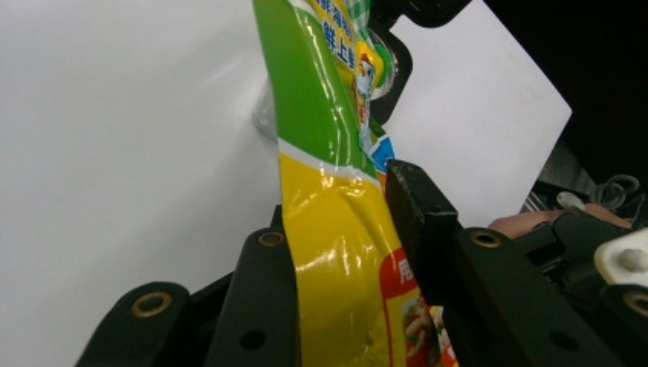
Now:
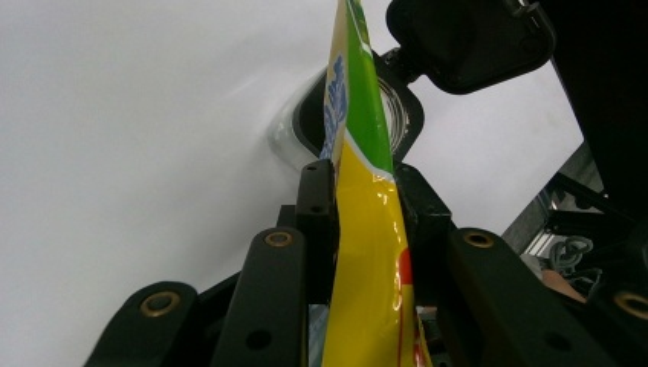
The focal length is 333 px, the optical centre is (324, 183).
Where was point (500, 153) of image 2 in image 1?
[495, 127]
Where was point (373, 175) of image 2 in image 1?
moved
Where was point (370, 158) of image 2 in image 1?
moved
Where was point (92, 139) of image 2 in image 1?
[61, 128]
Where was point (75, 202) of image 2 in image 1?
[40, 195]
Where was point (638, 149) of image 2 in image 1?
[621, 148]
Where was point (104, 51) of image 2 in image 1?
[74, 42]
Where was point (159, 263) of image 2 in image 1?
[142, 261]
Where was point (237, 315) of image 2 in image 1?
on the gripper
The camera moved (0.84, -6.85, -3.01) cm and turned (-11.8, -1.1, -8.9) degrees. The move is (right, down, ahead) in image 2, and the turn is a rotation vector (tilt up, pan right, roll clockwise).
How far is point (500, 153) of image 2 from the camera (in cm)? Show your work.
In image 1: (495, 127)
Lens distortion: small
With the camera's turn undone = (495, 127) rotated by (11.8, 1.1, 8.9) degrees = (525, 82)
Shift in y = 82 − 153 = -71 px
Pixels from centre = 82 − 183 = -101 px
Depth = (focal length × move down − pixels from centre × move ahead) ÷ shift = (333 × (-6.85) − (-101) × (-3.01)) ÷ (-71) = (-2281.05 − 304.01) ÷ (-71) = -2585.06 ÷ (-71) = 36.4 cm
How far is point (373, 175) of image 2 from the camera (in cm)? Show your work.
In image 1: it moved, so can't triangulate
Depth ≈ 8.0 cm
